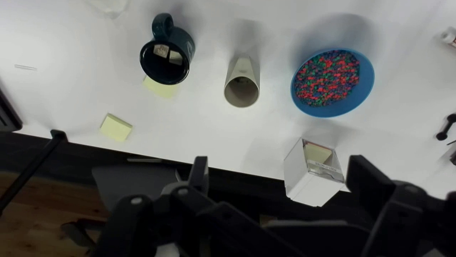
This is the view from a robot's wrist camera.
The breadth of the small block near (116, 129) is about 8.2 cm.
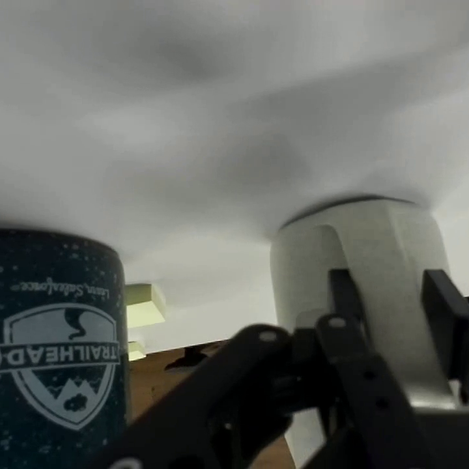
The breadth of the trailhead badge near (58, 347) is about 4.0 cm.
